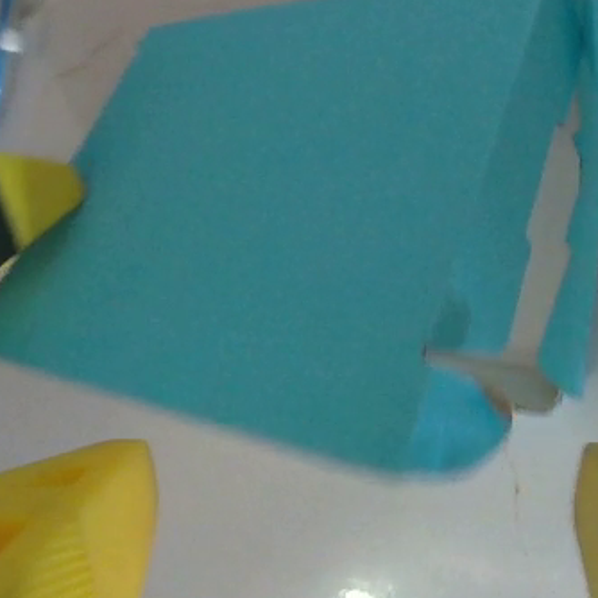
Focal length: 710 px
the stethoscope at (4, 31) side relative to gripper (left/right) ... left
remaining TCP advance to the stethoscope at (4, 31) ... 0.351 meters
